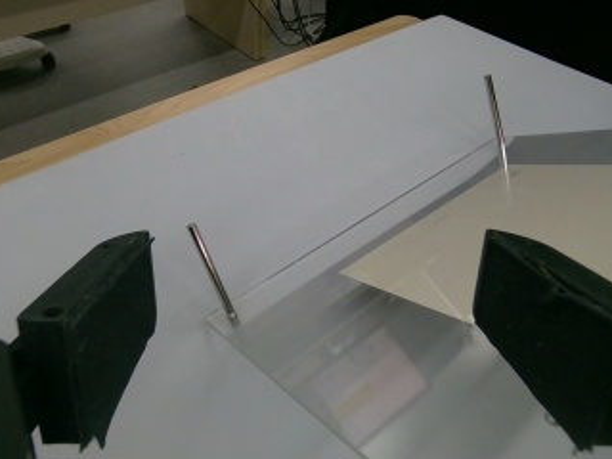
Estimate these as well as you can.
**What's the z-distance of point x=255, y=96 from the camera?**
44.2 cm

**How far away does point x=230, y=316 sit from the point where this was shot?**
27.1 cm

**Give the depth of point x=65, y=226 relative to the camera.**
31.0 cm

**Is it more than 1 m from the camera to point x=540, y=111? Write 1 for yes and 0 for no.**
0

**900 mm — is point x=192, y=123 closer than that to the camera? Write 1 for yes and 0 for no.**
1

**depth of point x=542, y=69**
52.4 cm

